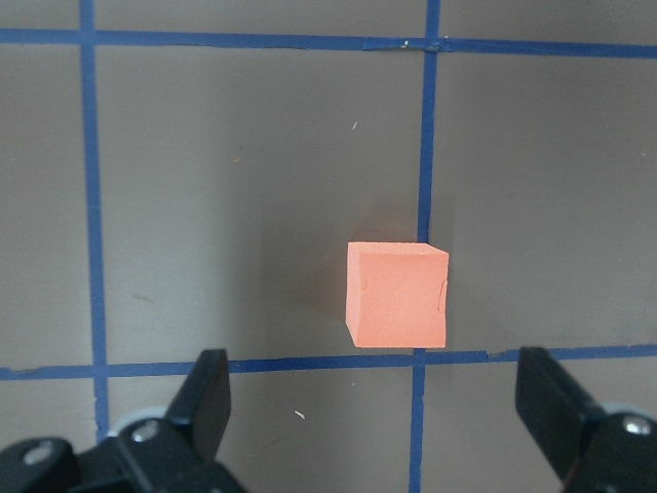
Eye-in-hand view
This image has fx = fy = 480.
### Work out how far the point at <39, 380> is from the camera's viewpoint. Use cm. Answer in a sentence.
Measured from the camera, the point at <39, 380> is 35.5 centimeters away.

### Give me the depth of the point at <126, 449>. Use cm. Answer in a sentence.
The point at <126, 449> is at a depth of 9.4 centimeters.

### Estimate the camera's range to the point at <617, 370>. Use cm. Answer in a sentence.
The camera is separated from the point at <617, 370> by 39.5 centimeters.

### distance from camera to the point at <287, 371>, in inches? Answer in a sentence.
The point at <287, 371> is at a depth of 14.6 inches.

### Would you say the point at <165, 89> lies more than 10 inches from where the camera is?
yes

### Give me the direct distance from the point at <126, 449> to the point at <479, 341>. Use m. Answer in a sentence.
Measured in 3D, the distance from the point at <126, 449> to the point at <479, 341> is 0.328 meters.

